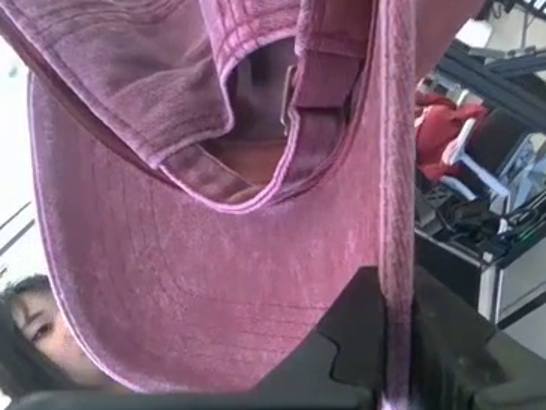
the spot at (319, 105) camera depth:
148 millimetres
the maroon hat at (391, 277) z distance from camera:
84 millimetres
